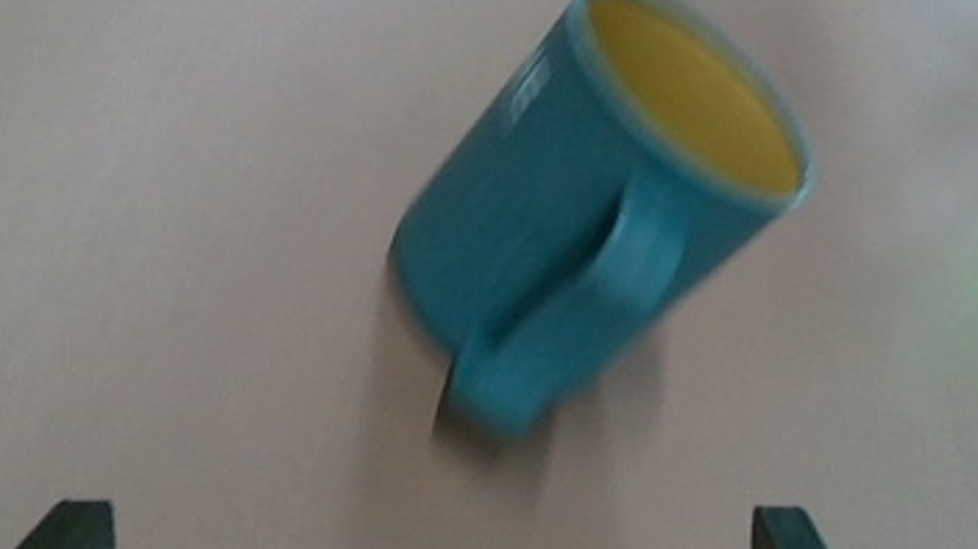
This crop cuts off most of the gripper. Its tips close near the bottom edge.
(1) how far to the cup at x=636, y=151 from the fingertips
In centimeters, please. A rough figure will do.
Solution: About 11 cm.
